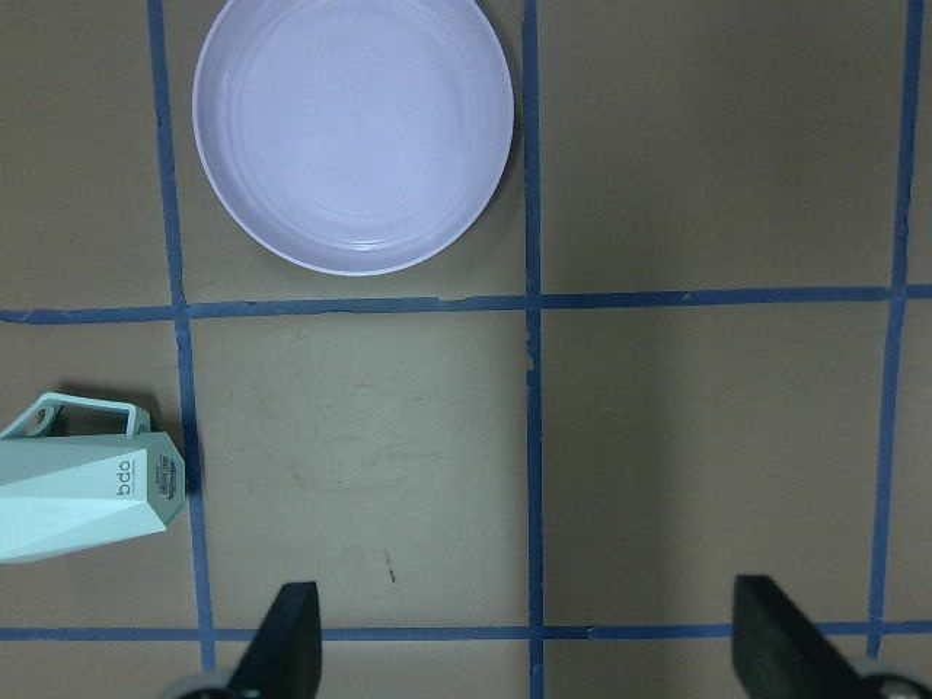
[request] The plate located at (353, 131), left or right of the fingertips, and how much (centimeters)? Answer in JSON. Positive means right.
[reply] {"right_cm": -9}
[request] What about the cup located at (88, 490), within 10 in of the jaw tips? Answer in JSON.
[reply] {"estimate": false}
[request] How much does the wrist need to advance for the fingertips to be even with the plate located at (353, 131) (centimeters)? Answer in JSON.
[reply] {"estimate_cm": 30}
